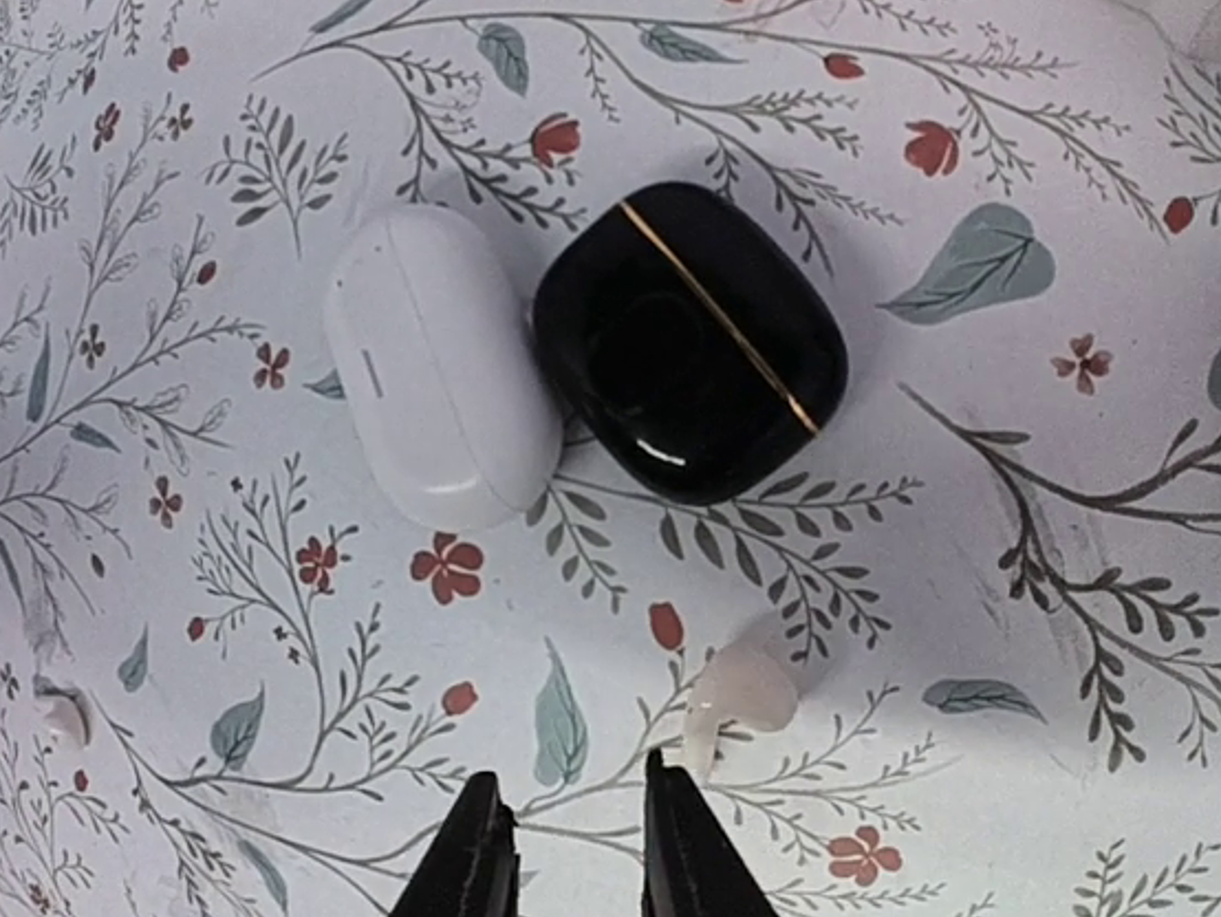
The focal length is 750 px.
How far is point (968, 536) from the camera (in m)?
0.121
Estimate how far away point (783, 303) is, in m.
0.115
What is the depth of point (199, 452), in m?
0.185
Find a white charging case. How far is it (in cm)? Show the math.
Position in the image: (459, 428)
Edge pixels: (390, 209), (490, 525)
Apparent span = √((490 − 390)² + (525 − 209)²) = 331 px
Physical span ≈ 6.3 cm
Distance from the camera = focal length × physical span / apparent span = 750 × 6.3 / 331 = 14.3 cm
